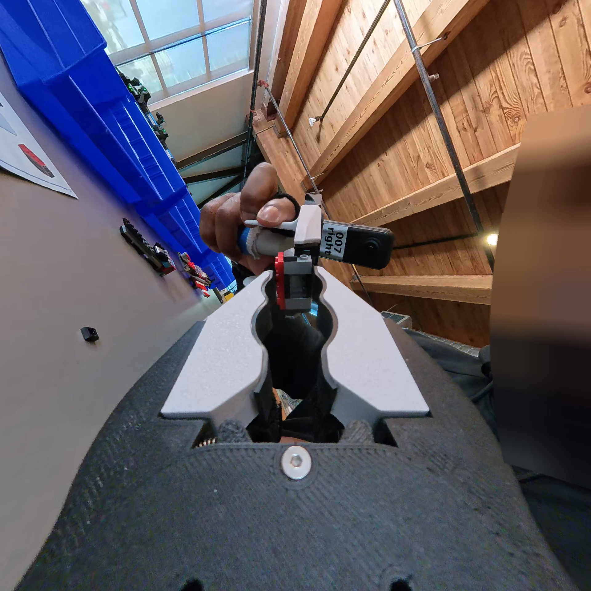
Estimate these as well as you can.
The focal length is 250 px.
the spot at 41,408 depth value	10.1 cm
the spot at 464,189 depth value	205.6 cm
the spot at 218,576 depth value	3.8 cm
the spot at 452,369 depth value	32.6 cm
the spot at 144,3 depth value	250.4 cm
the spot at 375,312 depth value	9.7 cm
